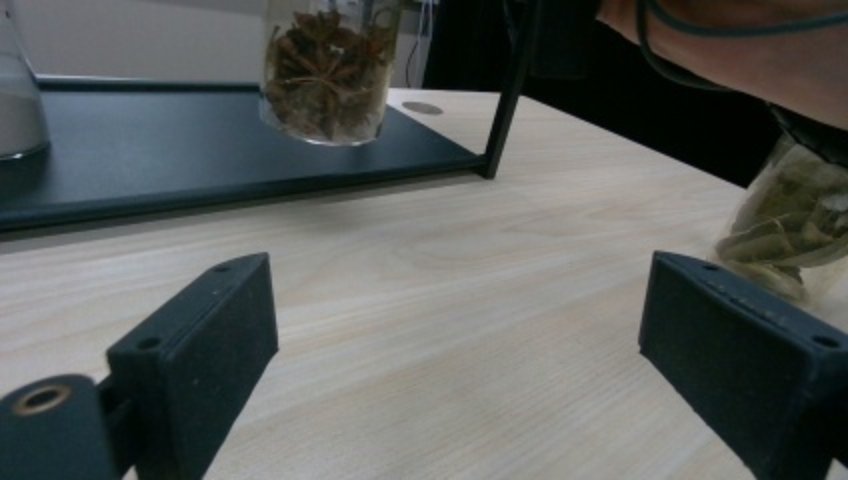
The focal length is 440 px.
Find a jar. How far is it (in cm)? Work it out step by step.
Location: (331, 37)
Endpoints: (264, 67), (390, 73)
Apparent size = √((390 - 264)² + (73 - 67)²) = 126 px
True size ≈ 6.2 cm
Depth = focal length × true size / apparent size = 440 × 6.2 / 126 = 21.7 cm
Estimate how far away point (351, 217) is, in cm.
25.9
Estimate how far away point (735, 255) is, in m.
0.28
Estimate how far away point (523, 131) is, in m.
0.50
